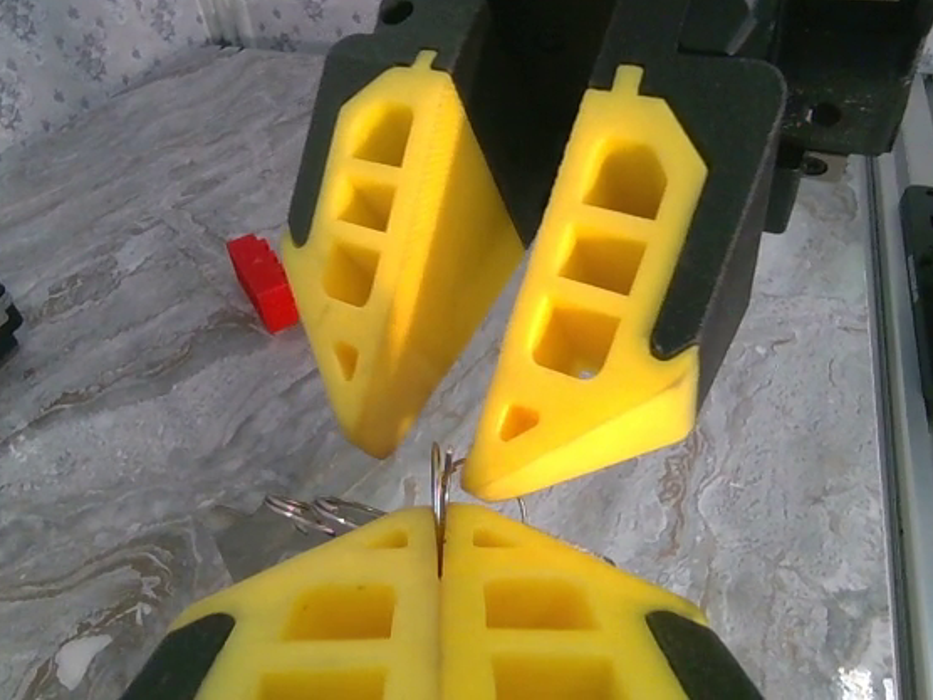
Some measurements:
[INFO] distance from fingertips to the red block at pixel (x=259, y=271) (cm): 32.4
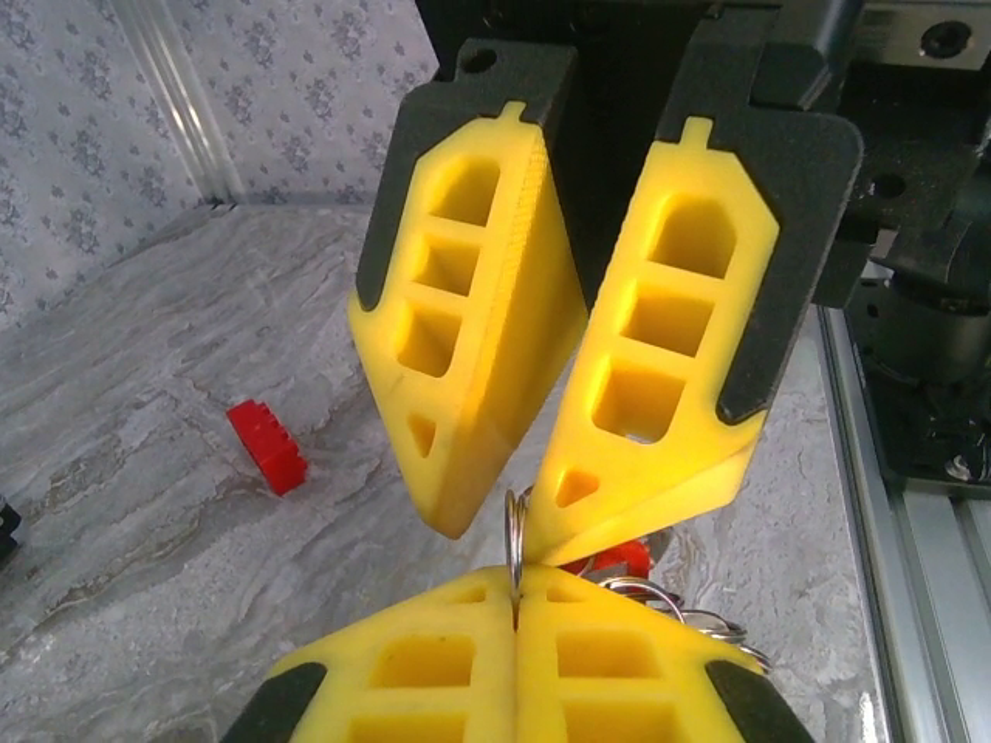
[INFO] distance from fingertips to the red block at pixel (x=270, y=445) (cm): 31.0
